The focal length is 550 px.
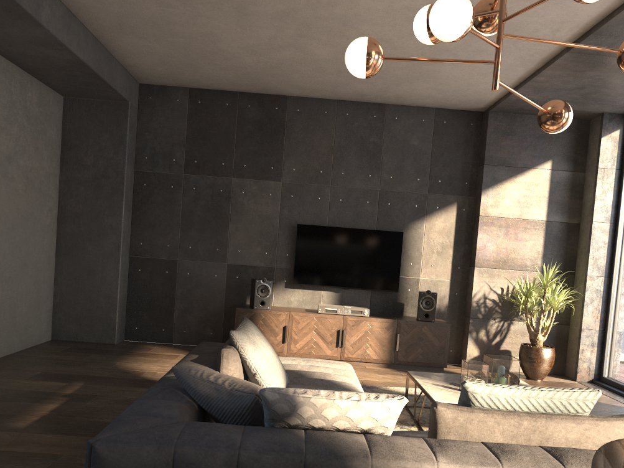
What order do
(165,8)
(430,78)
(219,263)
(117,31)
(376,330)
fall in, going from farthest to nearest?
(219,263) → (376,330) → (430,78) → (117,31) → (165,8)

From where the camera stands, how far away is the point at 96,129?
6.31 meters

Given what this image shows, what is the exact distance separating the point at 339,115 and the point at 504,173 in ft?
6.69

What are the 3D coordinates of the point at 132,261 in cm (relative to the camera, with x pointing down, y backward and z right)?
(33, -656, -214)

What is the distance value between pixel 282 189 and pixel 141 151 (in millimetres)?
1726

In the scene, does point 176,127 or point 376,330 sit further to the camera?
point 176,127

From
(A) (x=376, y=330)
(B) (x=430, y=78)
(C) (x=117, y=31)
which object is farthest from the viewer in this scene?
(A) (x=376, y=330)

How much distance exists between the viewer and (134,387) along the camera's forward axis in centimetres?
445

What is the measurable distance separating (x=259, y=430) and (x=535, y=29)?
12.8 ft

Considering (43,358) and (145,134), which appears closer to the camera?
(43,358)

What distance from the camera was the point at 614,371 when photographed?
5.90 meters

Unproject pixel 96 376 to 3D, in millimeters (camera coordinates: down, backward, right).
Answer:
(1243, -4719, -1892)

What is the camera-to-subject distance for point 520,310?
6156 millimetres

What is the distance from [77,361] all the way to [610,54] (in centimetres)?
545

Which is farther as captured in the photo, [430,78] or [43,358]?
[430,78]

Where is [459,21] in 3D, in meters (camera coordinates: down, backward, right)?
(-0.88, -2.37, 0.61)

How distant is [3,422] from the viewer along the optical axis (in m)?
3.37

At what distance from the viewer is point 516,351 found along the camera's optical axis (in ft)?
21.1

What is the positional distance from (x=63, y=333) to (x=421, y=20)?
5.26m

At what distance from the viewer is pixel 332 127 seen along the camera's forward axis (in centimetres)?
667

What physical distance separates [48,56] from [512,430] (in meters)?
4.83

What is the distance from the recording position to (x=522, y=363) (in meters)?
6.02

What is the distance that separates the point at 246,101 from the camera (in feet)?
21.9
